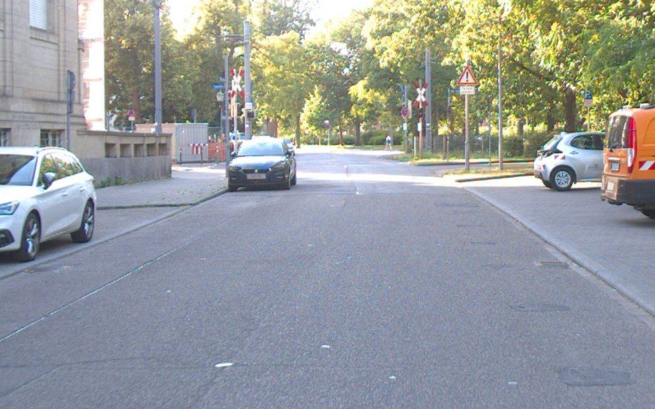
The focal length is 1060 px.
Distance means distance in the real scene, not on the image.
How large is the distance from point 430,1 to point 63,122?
19642mm

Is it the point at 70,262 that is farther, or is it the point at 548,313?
the point at 70,262

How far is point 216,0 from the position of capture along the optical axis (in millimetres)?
76457

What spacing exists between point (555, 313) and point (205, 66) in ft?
234

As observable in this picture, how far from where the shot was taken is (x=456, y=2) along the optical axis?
39530 mm

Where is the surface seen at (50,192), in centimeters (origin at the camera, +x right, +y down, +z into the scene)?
(-379, -17, 1515)

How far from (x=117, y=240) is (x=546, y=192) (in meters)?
12.3

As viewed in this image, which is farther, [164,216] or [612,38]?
[612,38]

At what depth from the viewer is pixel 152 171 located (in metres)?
36.0

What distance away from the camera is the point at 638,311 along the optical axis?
30.6 feet

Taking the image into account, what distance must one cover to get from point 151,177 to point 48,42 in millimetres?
8955

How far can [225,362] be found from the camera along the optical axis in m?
7.60

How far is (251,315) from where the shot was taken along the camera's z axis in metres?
9.51

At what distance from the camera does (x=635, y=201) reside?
1723 cm

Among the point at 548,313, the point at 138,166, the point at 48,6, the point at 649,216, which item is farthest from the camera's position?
the point at 138,166

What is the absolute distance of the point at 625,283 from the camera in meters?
10.9

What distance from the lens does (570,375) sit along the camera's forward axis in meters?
6.89

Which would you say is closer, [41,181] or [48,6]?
[41,181]

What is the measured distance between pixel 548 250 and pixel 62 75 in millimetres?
17323

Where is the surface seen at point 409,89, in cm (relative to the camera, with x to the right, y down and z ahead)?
(546, -731, 7021)

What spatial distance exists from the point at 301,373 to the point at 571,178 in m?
21.6

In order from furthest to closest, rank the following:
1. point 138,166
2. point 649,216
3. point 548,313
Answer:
point 138,166 → point 649,216 → point 548,313

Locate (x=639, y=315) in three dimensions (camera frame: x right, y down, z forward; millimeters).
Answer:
(2772, 956, 9233)
